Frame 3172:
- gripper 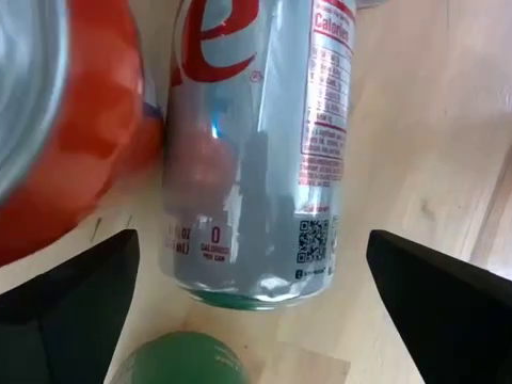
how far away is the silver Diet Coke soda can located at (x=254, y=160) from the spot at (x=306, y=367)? About 0.125 meters
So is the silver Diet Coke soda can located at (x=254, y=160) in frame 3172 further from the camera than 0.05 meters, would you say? Yes
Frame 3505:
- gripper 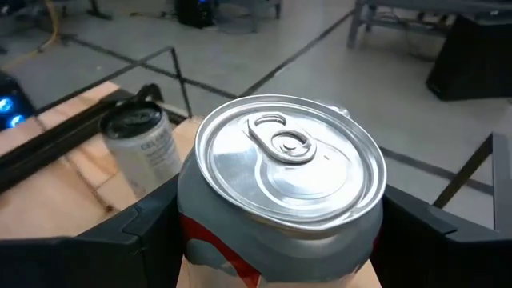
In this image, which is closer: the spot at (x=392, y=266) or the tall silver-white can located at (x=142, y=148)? The spot at (x=392, y=266)
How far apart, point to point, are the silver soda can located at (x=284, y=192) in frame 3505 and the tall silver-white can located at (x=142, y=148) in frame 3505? About 0.179 meters
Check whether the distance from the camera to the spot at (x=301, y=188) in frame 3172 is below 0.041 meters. No
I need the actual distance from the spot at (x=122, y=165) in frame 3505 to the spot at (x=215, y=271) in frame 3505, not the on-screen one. About 0.187 meters
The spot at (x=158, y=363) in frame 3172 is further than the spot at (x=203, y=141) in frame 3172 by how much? About 0.035 meters
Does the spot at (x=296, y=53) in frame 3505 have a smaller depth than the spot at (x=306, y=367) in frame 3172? No
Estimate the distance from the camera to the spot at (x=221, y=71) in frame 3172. About 0.099 meters
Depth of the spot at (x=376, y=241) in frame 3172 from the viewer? About 0.105 meters
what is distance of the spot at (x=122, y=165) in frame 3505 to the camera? About 0.226 meters
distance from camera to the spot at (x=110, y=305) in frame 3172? About 0.082 meters
